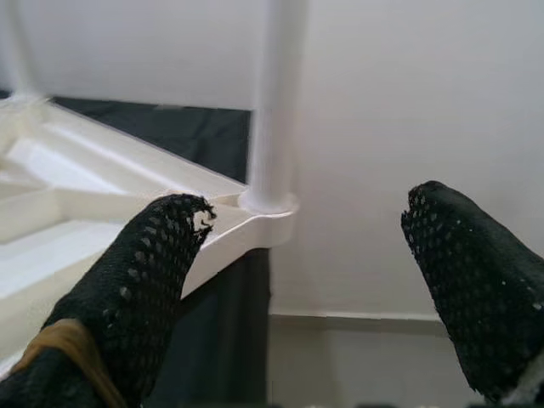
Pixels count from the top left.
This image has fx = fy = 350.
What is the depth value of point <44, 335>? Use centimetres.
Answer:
About 5.7 cm
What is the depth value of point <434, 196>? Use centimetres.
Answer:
About 8.5 cm
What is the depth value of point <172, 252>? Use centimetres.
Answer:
About 7.8 cm
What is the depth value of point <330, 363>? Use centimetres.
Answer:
About 83.2 cm
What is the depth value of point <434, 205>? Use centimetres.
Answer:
About 8.3 cm
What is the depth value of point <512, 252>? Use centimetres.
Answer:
About 6.7 cm
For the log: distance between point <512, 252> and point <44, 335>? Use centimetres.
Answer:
About 8.7 cm
